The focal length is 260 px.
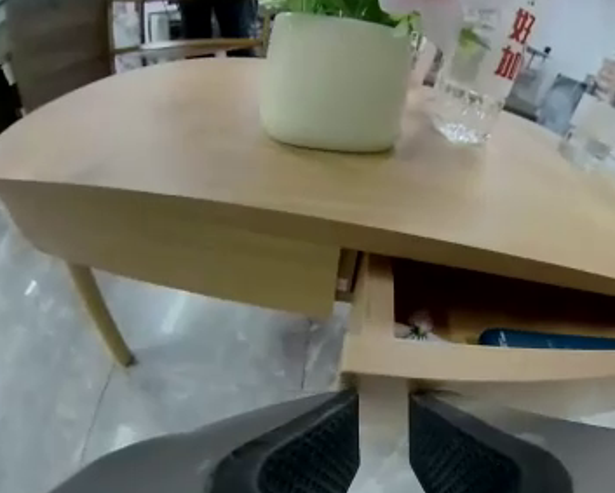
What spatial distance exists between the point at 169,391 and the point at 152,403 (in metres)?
0.045

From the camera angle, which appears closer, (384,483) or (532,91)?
(384,483)

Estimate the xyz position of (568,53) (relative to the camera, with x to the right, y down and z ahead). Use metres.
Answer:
(2.955, -2.507, 1.783)

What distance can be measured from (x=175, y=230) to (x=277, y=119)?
0.089 meters

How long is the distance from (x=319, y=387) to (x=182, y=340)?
1.055 ft

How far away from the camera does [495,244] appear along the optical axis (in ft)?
0.346

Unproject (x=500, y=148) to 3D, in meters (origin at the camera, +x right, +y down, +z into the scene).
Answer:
(0.195, -0.107, 0.218)

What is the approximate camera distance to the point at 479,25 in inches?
5.53

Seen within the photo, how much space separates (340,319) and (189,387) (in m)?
0.354

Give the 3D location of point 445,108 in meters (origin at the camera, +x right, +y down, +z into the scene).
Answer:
(0.122, -0.133, 0.210)

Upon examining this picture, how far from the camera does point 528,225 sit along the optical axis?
0.391 feet

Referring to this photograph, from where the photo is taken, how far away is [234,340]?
565 millimetres

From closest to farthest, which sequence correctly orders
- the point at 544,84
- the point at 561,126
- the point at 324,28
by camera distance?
the point at 324,28 → the point at 561,126 → the point at 544,84

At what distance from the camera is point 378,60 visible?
0.425ft

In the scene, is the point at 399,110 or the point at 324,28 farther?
the point at 399,110

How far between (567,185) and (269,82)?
10.98 inches

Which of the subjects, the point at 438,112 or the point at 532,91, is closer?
the point at 438,112

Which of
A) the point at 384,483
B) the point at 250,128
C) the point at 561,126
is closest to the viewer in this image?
the point at 250,128

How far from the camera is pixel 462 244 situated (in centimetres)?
10.5

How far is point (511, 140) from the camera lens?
25.0 cm

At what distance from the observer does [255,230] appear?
125mm

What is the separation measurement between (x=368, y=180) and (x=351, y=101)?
0.049m

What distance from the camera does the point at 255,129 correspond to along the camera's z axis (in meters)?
0.187
